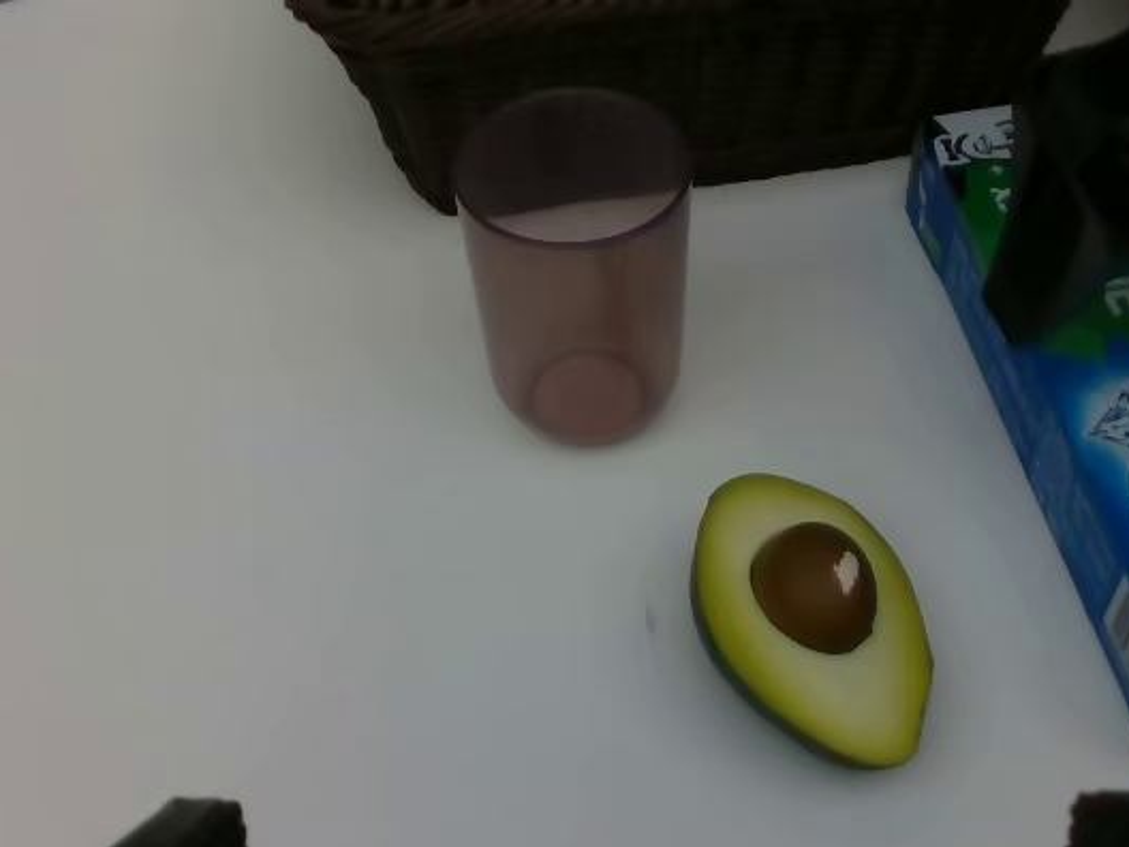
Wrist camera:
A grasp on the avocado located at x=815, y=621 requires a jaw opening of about 8.6 centimeters.
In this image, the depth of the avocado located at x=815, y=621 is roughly 35.9 centimeters.
